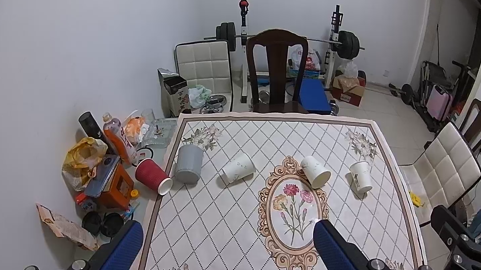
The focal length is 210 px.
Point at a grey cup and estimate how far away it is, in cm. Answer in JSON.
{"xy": [189, 155], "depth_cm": 63.7}
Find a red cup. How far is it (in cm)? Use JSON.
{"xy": [149, 173], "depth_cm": 60.9}
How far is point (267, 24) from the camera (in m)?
1.925
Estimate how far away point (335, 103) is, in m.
2.020
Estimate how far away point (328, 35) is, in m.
1.908
